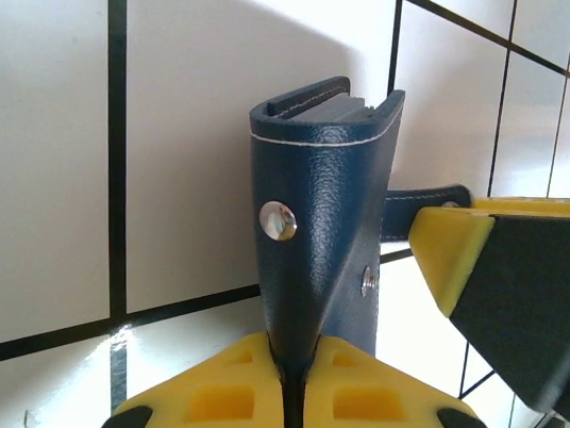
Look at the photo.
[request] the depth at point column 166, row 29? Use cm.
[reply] Around 9.5cm.
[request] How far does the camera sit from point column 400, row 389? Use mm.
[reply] 69mm, roughly.
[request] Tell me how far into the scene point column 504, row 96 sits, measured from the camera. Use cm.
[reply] The depth is 21.9cm.
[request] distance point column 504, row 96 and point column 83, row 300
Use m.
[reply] approx 0.220m
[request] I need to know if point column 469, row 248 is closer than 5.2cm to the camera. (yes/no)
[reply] no
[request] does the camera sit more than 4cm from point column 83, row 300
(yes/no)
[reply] yes
